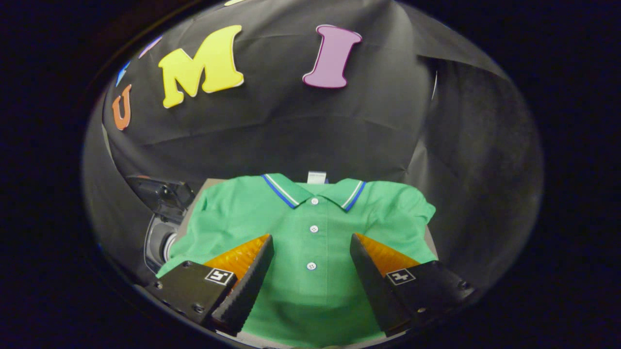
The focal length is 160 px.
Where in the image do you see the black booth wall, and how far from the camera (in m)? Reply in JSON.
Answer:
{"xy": [301, 131], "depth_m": 0.555}

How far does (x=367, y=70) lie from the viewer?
0.358m

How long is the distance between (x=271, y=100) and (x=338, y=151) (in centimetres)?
33.3

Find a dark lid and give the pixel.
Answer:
(160,194)

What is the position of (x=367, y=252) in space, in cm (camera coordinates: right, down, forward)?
(4.2, 7.0, 10.5)

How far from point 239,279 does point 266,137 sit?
56.6 centimetres

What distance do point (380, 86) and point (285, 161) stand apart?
0.494 metres

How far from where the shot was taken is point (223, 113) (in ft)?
1.452

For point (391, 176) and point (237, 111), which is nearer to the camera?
point (237, 111)

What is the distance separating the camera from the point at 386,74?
0.348 metres

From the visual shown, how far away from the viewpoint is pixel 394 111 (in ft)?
1.393

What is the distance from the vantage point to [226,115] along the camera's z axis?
0.453 meters

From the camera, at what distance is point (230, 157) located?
0.597 m

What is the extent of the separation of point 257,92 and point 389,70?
1.421ft

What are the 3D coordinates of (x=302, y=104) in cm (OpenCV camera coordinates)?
(-4.2, -27.7, 47.4)

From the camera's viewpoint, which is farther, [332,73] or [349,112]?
[349,112]

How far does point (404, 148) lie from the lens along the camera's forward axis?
1.634 ft

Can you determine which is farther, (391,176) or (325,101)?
(391,176)

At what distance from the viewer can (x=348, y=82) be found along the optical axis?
406 mm
